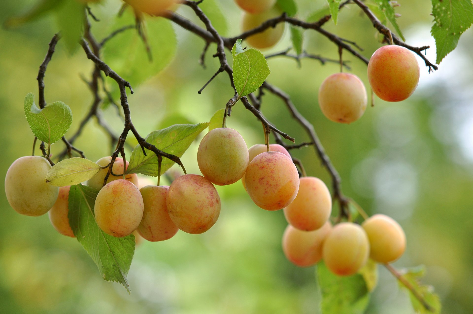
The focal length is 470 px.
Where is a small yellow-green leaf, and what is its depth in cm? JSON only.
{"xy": [72, 171], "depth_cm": 23.1}
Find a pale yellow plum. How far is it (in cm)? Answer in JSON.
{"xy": [29, 186], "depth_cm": 24.1}
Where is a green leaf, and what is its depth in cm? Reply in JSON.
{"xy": [98, 239], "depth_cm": 25.0}
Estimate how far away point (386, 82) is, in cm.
25.1
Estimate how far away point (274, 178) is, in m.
0.230
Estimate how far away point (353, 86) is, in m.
0.297
